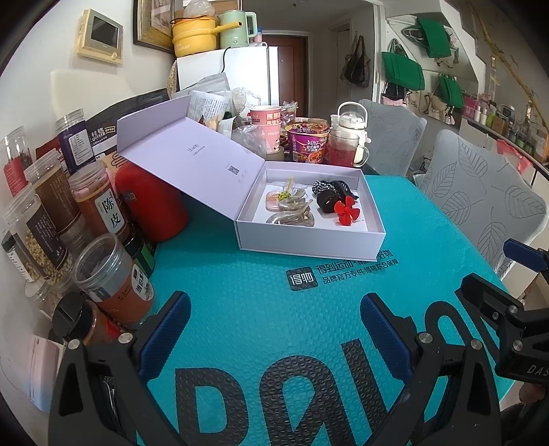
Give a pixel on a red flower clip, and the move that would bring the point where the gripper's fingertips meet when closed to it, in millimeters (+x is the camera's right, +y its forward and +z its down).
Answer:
[347, 211], offset (133, 234, -72)

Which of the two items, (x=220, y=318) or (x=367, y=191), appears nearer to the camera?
(x=220, y=318)

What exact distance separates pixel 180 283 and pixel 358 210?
1.079 ft

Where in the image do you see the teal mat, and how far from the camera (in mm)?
(261, 309), 254 mm

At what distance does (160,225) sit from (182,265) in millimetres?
88

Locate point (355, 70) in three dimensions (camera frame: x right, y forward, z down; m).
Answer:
(0.858, 1.584, -1.683)

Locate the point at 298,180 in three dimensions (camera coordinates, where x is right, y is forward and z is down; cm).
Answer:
(5.7, 47.1, -11.9)

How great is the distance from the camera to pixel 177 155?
1.016ft

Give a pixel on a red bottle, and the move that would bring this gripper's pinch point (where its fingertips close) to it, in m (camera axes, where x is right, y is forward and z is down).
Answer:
(151, 202), offset (-0.201, 0.174, -0.083)

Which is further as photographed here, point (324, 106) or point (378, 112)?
point (324, 106)

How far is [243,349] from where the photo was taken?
0.21 m

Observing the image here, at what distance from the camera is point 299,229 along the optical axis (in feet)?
0.95

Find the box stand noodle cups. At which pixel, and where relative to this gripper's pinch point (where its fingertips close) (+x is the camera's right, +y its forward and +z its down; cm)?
(307,141), offset (9.5, 40.9, -28.6)

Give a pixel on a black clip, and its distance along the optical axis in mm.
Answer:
(344, 189), 393 mm

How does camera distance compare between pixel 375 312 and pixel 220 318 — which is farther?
pixel 220 318

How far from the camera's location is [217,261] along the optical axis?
316mm

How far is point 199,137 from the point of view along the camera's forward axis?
0.38 metres

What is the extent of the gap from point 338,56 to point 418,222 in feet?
9.95

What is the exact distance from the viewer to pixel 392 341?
66 millimetres

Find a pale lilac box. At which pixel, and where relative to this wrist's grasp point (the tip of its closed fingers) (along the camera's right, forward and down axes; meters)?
(311,242), offset (0.054, 0.170, -0.020)

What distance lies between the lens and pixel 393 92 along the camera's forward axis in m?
1.40

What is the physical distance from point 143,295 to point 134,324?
0.05 meters

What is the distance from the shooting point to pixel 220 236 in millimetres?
361
